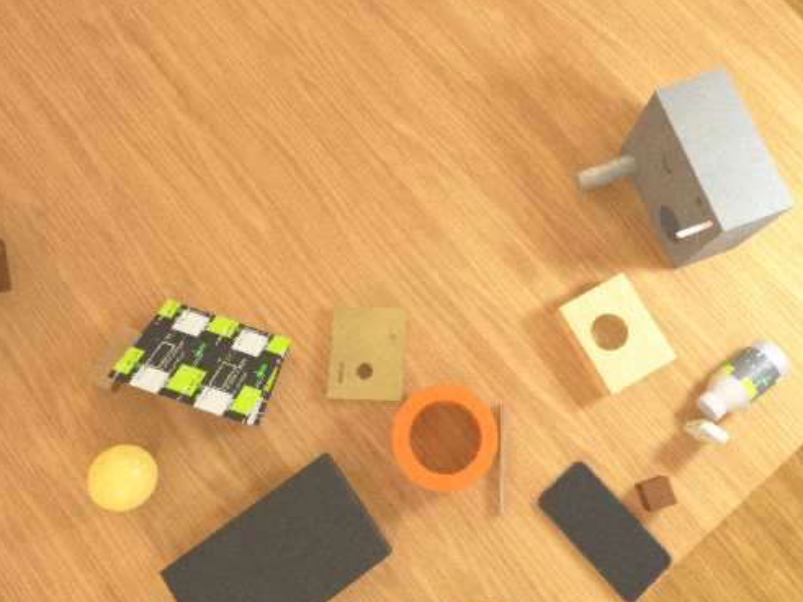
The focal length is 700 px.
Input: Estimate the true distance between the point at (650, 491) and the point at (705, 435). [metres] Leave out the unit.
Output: 0.083
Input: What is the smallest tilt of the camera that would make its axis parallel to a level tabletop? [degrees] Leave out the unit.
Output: 77
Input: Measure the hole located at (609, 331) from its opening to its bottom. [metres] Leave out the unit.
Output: 0.032
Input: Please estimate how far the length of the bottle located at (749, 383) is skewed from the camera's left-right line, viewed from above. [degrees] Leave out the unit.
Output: 36
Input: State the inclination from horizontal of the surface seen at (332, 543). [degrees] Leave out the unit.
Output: 0
